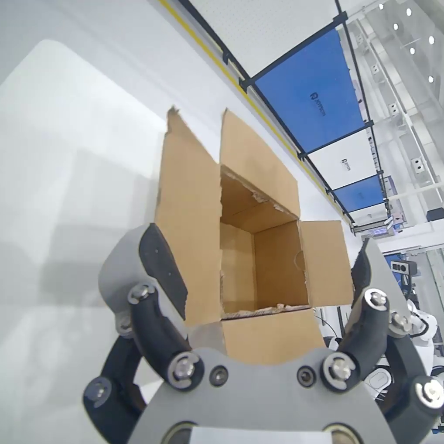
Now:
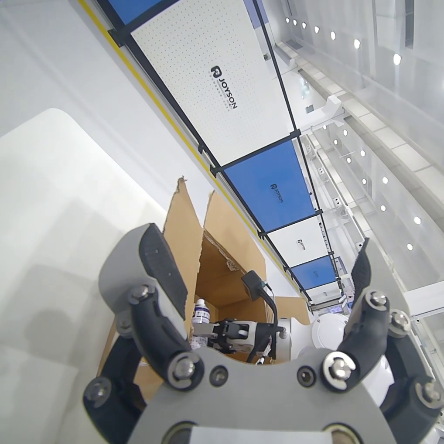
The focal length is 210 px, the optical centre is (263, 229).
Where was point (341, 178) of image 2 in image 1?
[400, 76]
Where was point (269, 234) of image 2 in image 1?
[310, 155]
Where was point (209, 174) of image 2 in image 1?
[238, 90]
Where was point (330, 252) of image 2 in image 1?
[379, 171]
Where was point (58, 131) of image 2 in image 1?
[54, 69]
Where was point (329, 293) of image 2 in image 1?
[374, 215]
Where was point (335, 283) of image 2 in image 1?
[381, 205]
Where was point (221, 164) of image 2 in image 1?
[251, 74]
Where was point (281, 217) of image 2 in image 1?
[324, 134]
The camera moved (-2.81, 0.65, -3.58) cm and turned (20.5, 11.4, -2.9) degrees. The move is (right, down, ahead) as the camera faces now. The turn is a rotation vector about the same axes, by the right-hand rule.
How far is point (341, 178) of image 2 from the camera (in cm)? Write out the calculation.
Same point in image 1: (400, 76)
Lens distortion: too large to triangulate
Estimated depth ≈ 760.6 cm
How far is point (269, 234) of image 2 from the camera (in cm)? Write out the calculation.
Same point in image 1: (310, 155)
Lens distortion: small
Without the rotation = (310, 155) rotated by (-20.5, -11.4, 2.9) degrees = (267, 235)
Shift in x = 267 - 269 = -2 px, too small to triangulate
Estimated depth ≈ 367.3 cm
